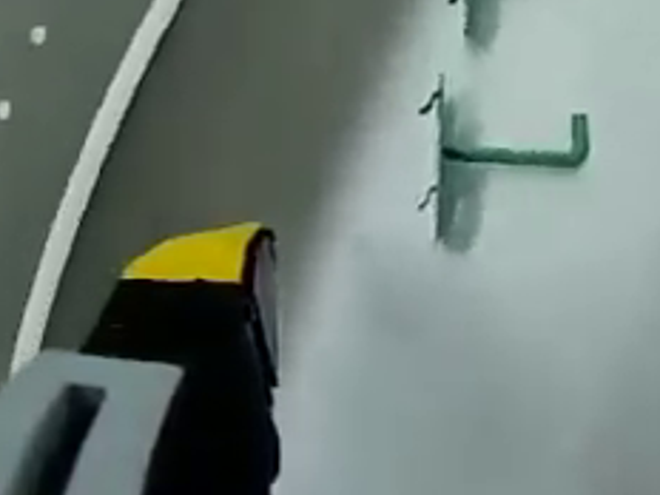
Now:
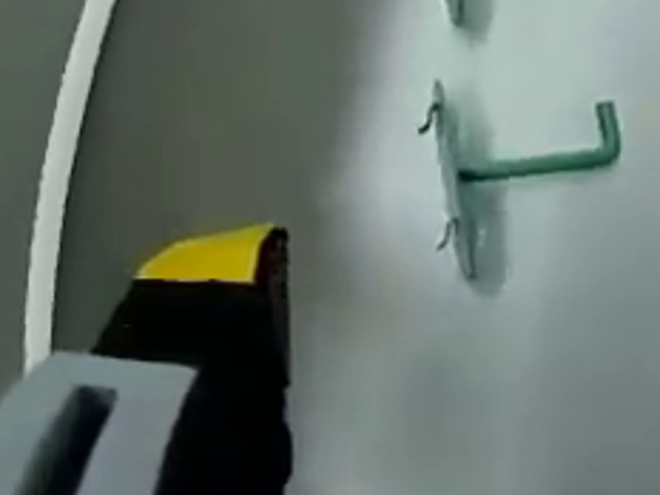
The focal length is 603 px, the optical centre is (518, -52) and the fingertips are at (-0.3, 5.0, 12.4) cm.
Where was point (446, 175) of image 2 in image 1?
[435, 150]
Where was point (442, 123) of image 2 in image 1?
[440, 108]
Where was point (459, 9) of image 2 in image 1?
[470, 24]
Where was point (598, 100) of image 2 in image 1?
[575, 112]
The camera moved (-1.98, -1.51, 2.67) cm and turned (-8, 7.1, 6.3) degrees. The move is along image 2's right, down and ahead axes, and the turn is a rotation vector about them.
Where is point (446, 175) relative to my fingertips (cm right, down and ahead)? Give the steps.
In image 1: (435, 150)
Lens distortion: large, but it has little effect on this depth
Corrected for the turn = (435, 150) rotated by (8, -7.1, -6.3) degrees = (380, 75)
Shift in y = 75 - 175 = -100 px
Pixels from centre = 75 - (-52) = 127 px
Depth = (focal length · move down - pixels from centre · move ahead) / shift = (603 · (-1.51) - 127 · 2.67) / (-100) = (-910.53 - 339.09) / (-100) = -1249.62 / (-100) = 12.5 cm
Right of the camera ≈ -1.6 cm
Down from the camera ≈ 5.0 cm
From the fingertips = (right, down, depth) - fingertips = (-1.6, 5.0, 12.5) - (-0.3, 5.0, 12.4) = (-1.3, 0.0, 0.1) cm
Between the fingers? yes
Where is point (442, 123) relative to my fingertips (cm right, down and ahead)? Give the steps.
In image 1: (440, 108)
Lens distortion: small
Corrected for the turn = (440, 108) rotated by (8, -7.1, -6.3) degrees = (379, 35)
Shift in y = 35 - 123 = -88 px
Pixels from centre = 35 - (-52) = 87 px
Depth = (focal length · move down - pixels from centre · move ahead) / shift = (603 · (-1.51) - 87 · 2.67) / (-88) = (-910.53 - 232.29) / (-88) = -1142.82 / (-88) = 13.0 cm
Right of the camera = (x - centre x) · depth / focal length = (442 - 518) · 13.0 / 603 = -1.6 cm
Down from the camera = (y - centre y) · depth / focal length = (123 - (-52)) · 13.0 / 603 = 3.8 cm
From the fingertips = (right, down, depth) - fingertips = (-1.6, 3.8, 13.0) - (-0.3, 5.0, 12.4) = (-1.3, -1.2, 0.6) cm
Between the fingers? maybe
